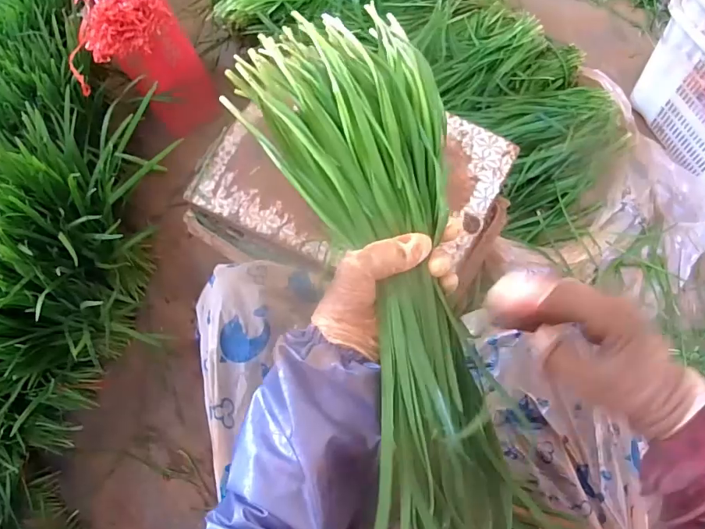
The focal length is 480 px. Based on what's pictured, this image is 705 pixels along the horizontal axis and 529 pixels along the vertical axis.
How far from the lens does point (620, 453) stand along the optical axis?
0.399 metres

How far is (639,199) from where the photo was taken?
881 millimetres

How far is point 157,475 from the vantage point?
0.839 metres

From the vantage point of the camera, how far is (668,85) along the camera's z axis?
0.844 m

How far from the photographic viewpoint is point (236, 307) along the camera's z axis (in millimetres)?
456

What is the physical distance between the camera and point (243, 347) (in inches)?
17.30

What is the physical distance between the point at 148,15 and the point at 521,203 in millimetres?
794

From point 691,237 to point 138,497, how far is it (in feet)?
4.316

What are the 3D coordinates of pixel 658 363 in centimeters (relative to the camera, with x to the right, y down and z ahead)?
(20.1, 6.1, 26.4)

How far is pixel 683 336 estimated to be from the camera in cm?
83.3

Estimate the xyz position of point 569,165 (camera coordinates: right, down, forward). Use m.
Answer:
(0.450, -0.218, 0.922)

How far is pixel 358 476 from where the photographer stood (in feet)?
1.109

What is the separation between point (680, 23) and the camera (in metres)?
0.692

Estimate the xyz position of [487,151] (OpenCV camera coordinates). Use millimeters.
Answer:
(202, -176, 700)

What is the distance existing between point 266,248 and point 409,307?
435 millimetres
